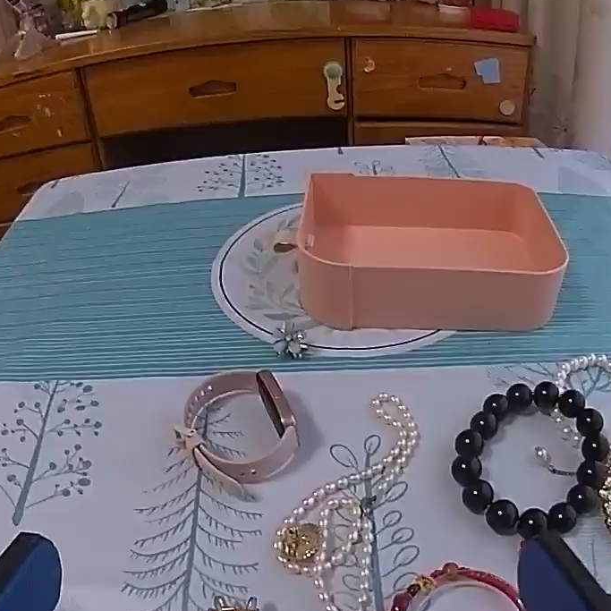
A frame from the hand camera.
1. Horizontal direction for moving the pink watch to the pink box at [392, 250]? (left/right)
right
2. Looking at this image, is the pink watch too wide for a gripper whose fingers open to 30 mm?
Yep
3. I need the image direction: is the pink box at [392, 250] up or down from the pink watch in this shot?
up
